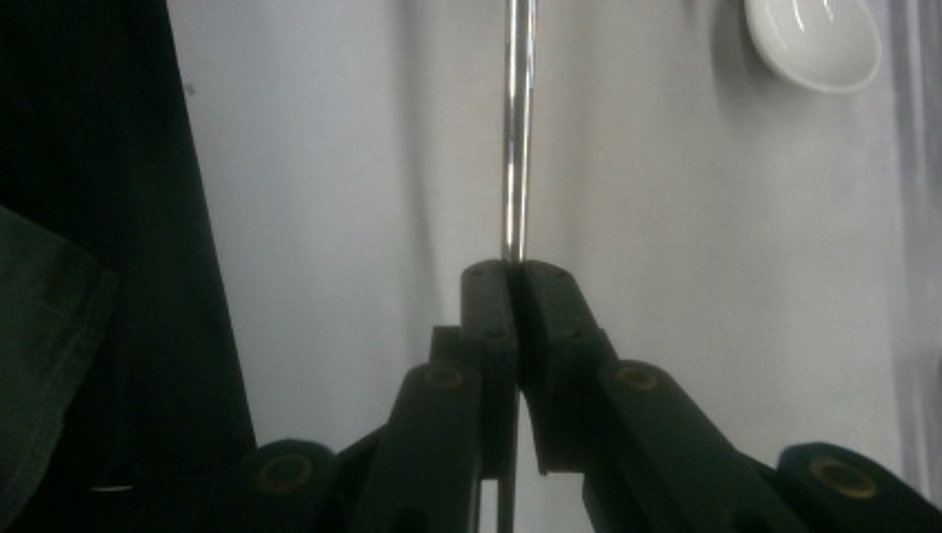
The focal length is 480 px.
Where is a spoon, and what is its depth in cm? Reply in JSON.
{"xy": [816, 38], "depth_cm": 15.6}
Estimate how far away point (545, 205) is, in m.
0.159
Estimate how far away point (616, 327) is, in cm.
16.6
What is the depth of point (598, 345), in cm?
7.6
